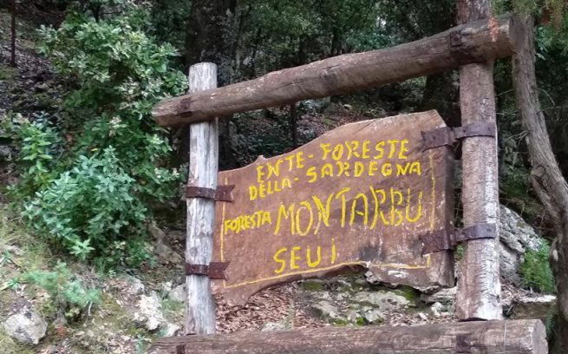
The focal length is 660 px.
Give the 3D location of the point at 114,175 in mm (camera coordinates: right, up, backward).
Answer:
(-1452, 11, -5629)

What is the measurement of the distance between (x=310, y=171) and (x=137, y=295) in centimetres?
281

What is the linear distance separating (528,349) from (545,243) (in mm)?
6553

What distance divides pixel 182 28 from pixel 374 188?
683 cm

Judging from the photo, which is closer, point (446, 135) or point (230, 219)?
point (446, 135)

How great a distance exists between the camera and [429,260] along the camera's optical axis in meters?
2.91

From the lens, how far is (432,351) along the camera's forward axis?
2.80 m

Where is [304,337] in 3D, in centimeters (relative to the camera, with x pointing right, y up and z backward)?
(10, -77, -321)

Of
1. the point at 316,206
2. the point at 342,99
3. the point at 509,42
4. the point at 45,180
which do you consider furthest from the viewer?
the point at 342,99

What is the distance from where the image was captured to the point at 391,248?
305cm

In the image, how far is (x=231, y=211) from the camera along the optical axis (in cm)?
384

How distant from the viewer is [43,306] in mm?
5014

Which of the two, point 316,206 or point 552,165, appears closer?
point 316,206

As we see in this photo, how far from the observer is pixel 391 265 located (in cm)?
303

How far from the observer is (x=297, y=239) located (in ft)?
11.3

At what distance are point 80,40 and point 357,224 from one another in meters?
3.86

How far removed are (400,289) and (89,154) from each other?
11.7 ft

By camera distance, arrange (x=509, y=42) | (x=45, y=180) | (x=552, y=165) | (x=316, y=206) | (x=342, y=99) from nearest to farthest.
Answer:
1. (x=509, y=42)
2. (x=316, y=206)
3. (x=552, y=165)
4. (x=45, y=180)
5. (x=342, y=99)

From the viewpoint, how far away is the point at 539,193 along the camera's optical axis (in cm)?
489

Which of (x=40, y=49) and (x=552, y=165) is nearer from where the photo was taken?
(x=552, y=165)

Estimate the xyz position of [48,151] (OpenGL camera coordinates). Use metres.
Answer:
(-2.17, 0.24, -6.08)

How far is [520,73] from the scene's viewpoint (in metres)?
5.01

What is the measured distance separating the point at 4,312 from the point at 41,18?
29.6 ft
